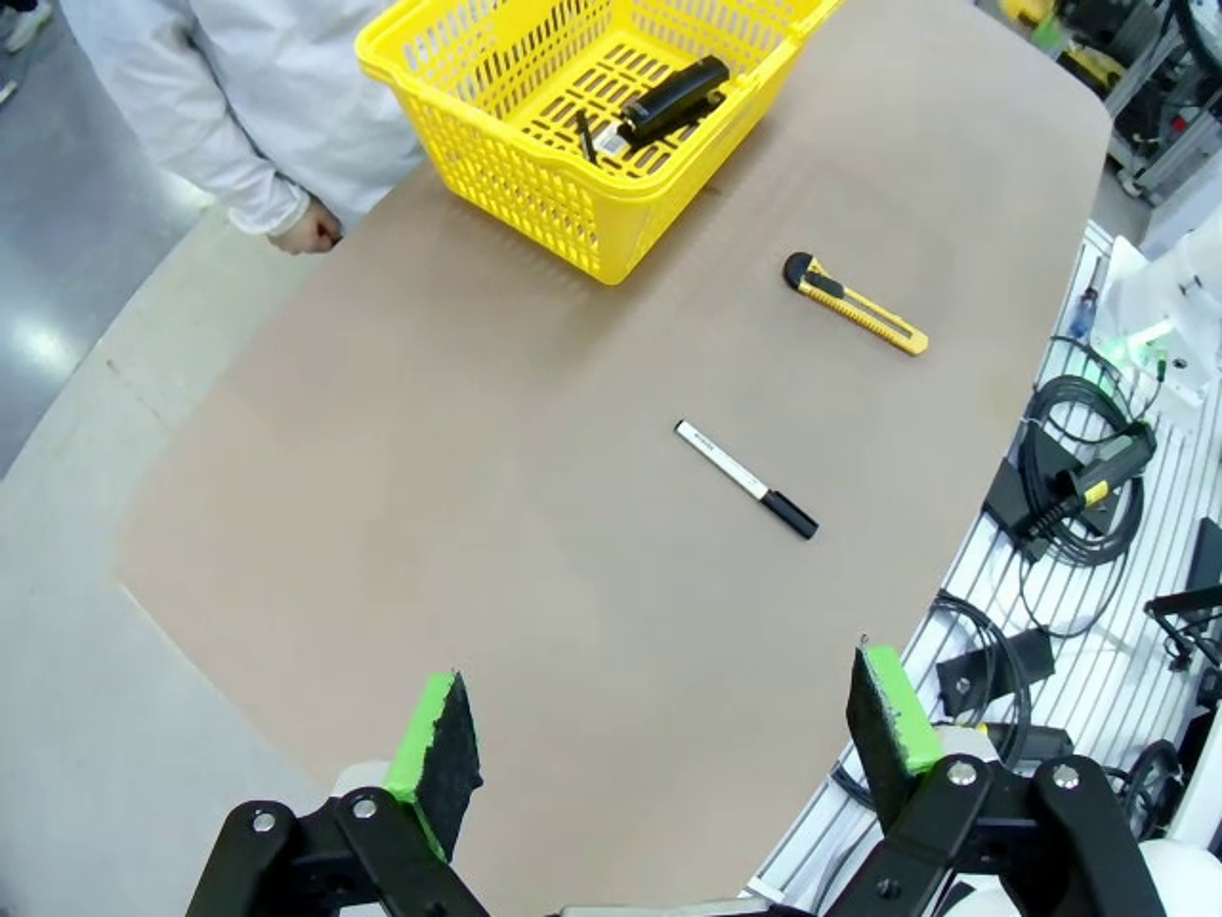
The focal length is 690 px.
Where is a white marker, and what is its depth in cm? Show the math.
Location: (707, 447)
Opposite edges: (679, 423), (814, 533)
Size in pixels = √((814 − 679)² + (533 − 423)²) = 174 px
True size ≈ 13.6 cm
Distance = focal length × true size / size in pixels = 690 × 13.6 / 174 = 53.9 cm
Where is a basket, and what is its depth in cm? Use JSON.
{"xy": [493, 77], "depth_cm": 54.2}
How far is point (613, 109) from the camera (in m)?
0.614
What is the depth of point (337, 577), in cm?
50.0
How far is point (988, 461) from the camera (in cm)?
54.9
